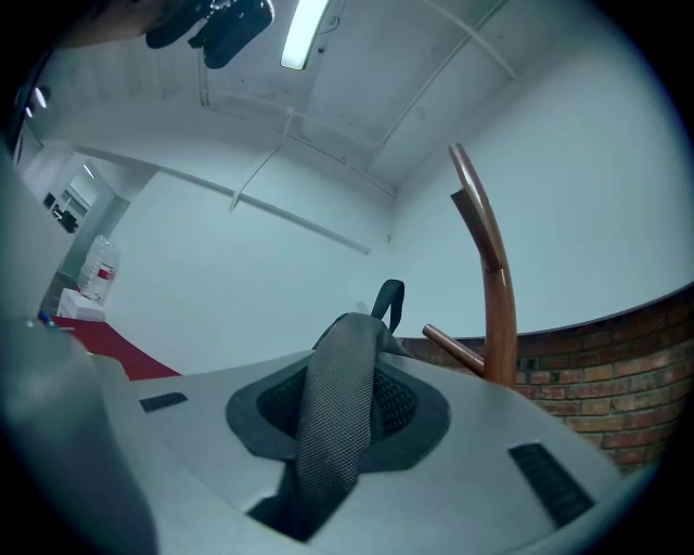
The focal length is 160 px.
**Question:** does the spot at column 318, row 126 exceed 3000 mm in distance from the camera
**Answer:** No.

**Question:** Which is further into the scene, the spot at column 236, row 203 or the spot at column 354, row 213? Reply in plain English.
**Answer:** the spot at column 354, row 213

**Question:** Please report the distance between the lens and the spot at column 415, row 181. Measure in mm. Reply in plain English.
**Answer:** Looks like 1466 mm.

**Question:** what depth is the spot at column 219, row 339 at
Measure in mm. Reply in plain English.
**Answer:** Roughly 864 mm from the viewpoint.

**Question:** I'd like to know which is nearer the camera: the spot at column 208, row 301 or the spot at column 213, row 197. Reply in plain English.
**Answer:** The nearer one is the spot at column 208, row 301.

